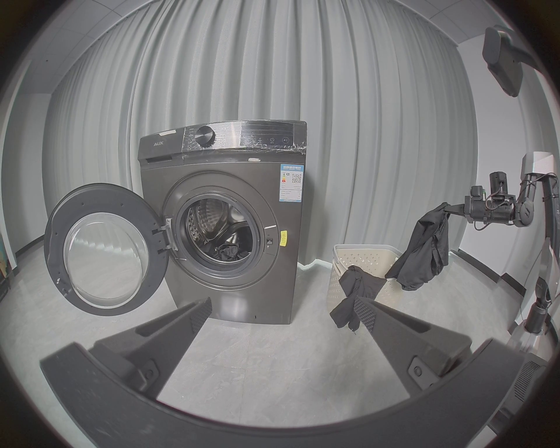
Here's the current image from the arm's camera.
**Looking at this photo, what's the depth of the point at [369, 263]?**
about 78.0 cm

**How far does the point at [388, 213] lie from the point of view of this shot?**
about 102.5 cm

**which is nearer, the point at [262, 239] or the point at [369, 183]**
the point at [262, 239]

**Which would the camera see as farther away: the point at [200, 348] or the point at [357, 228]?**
the point at [357, 228]

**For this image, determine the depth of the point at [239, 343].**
about 55.8 cm

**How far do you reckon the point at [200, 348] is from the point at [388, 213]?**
about 145.0 cm

